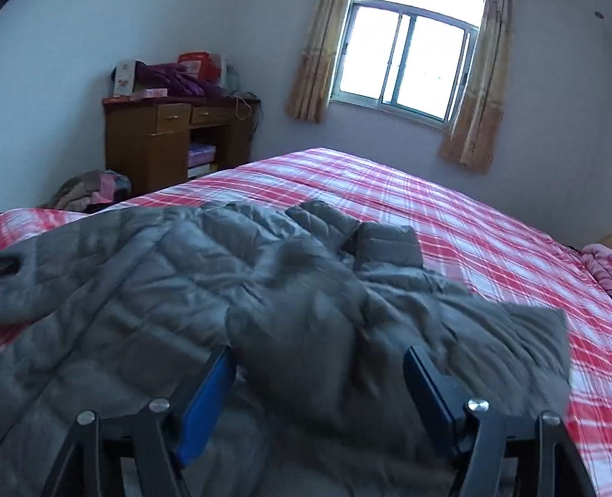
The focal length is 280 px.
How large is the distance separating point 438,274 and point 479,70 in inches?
75.04

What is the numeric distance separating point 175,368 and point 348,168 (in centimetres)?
91.7

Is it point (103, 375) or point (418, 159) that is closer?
point (103, 375)

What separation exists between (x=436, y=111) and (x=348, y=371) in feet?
6.990

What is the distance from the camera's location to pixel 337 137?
200.1 centimetres

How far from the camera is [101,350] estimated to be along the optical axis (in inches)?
5.89

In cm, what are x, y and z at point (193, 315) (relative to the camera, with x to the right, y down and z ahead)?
(-8.7, 5.0, 19.8)

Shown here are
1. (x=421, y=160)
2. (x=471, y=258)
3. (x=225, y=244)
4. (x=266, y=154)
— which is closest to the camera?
(x=225, y=244)

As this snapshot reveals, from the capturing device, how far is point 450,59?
1.504m

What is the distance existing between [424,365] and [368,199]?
607 mm

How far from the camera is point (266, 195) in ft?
1.798

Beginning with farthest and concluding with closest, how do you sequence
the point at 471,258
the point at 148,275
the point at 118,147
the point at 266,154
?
the point at 266,154, the point at 118,147, the point at 471,258, the point at 148,275

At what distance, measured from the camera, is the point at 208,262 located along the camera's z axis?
0.852ft

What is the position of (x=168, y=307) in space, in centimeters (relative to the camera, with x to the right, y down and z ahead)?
(-10.8, 4.4, 19.6)

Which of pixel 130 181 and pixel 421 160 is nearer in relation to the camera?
pixel 130 181

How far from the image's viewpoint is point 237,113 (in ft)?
6.106

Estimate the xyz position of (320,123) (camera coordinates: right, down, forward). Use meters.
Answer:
(0.107, -0.967, 1.997)

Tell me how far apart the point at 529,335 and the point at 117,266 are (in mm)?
442

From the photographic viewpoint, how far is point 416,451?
0.438 feet

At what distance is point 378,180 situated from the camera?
3.011ft

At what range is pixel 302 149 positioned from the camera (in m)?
2.134

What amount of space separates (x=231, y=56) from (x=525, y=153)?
2.460m
